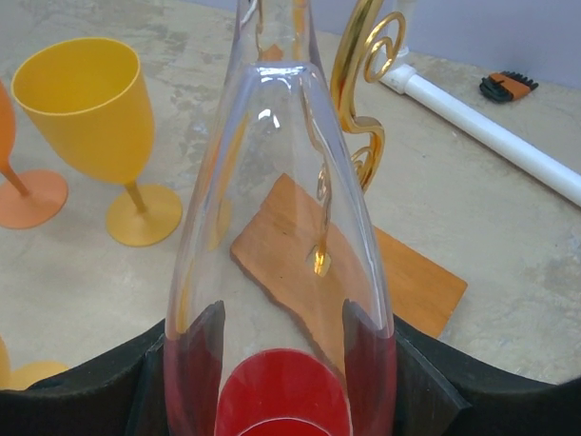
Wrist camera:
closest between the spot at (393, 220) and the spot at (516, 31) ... spot at (393, 220)
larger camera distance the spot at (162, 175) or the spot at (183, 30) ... spot at (183, 30)
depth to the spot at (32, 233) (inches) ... 15.6
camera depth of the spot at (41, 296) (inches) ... 14.2
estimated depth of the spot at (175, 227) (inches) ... 15.9
